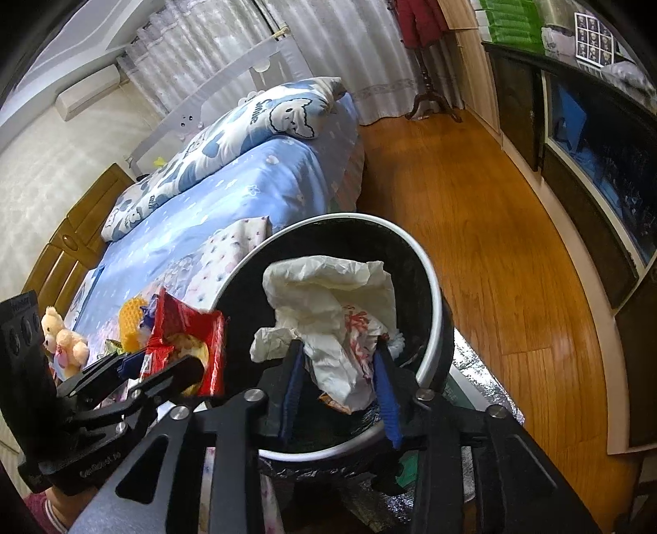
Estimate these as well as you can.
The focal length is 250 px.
Prompt: What's the camera's distance to the spot at pixel (324,118)?
Response: Around 65.4 cm

Prompt: Estimate the true distance between the spot at pixel (465,310) and the spot at pixel (332,372).
Response: Around 71.2 cm

Prompt: Estimate the real-world distance between the spot at pixel (324,118) and the spot at pixel (169,213).
Response: Around 73.0 cm

Prompt: depth from camera for the spot at pixel (401,210)
Response: Around 106.3 cm

